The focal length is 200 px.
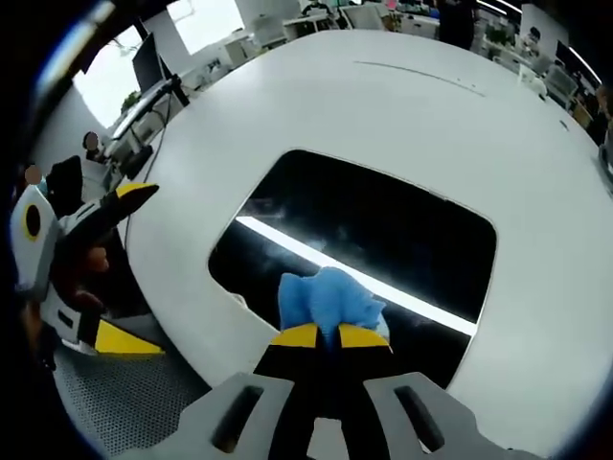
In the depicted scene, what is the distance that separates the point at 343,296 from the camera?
11.6 centimetres

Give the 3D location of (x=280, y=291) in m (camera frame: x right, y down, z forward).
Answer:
(-0.026, 0.038, 0.129)

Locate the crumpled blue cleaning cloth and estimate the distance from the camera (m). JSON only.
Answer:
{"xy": [328, 299], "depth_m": 0.113}

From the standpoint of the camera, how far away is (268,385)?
0.176 ft

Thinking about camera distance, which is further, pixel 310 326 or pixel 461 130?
pixel 461 130

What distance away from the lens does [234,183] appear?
0.215m

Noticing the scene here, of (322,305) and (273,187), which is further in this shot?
(273,187)

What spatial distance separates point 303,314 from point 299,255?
53 millimetres

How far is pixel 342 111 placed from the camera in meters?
0.238

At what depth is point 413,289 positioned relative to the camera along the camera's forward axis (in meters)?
0.130

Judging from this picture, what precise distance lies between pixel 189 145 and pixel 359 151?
1.018ft

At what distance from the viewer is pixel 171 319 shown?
6.20 inches

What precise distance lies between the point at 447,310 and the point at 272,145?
0.827 feet

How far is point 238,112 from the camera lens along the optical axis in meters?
0.299

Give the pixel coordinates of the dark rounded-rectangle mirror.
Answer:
(383, 230)

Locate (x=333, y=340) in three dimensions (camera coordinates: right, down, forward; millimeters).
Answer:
(8, 58, 99)

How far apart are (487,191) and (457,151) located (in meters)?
0.059

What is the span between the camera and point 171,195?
237 mm

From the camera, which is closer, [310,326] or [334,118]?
[310,326]
